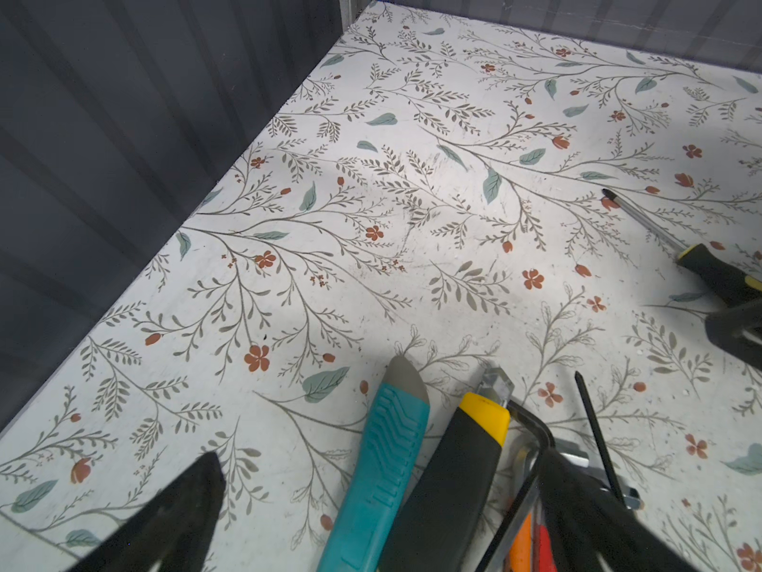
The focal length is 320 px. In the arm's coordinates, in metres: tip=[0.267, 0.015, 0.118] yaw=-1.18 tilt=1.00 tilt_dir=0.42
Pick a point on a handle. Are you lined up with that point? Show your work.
Handle: at (399, 413)
Going straight down, the gripper lands at: (383, 479)
Gap right in the image ≈ 0.011 m
Gap up in the image ≈ 0.031 m
Image right, in the arm's axes = (cos(yaw), sin(yaw)) = (cos(-1.18), sin(-1.18)) = (0.381, -0.925)
Image up, in the arm's axes = (-sin(yaw), cos(yaw)) = (0.925, 0.381)
Move = gap right × image right + gap up × image up = 0.011 × (0.381, -0.925) + 0.031 × (0.925, 0.381) = (0.033, 0.002) m
Goal = tip + move = (0.267, 0.015) + (0.033, 0.002) = (0.300, 0.017) m
Length of the move = √(0.033² + 0.002²) = 0.033 m
Lined up (within 0.02 m)? 0.033 ≥ 0.02, so no
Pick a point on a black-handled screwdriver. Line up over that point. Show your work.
Black-handled screwdriver: at (748, 287)
Going straight down, the gripper lands at: (383, 479)
Gap right in the image ≈ 0.244 m
Gap up in the image ≈ 0.101 m
Image right, in the arm's axes = (cos(yaw), sin(yaw)) = (cos(-1.18), sin(-1.18)) = (0.381, -0.925)
Image up, in the arm's axes = (-sin(yaw), cos(yaw)) = (0.925, 0.381)
Move = gap right × image right + gap up × image up = 0.244 × (0.381, -0.925) + 0.101 × (0.925, 0.381) = (0.186, -0.187) m
Goal = tip + move = (0.267, 0.015) + (0.186, -0.187) = (0.453, -0.172) m
Length of the move = √(0.186² + (-0.187)²) = 0.264 m
Lined up before moving (within 0.02 m)? 0.264 ≥ 0.02, so no
